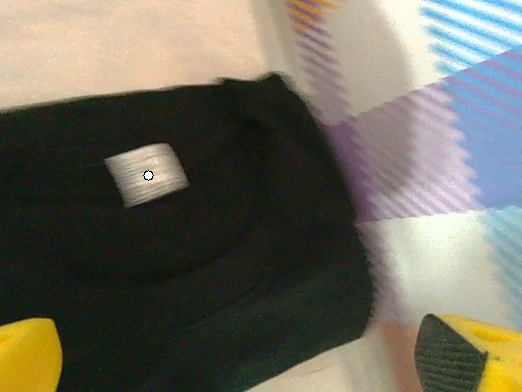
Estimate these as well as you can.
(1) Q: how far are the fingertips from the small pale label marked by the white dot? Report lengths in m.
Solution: about 0.153 m
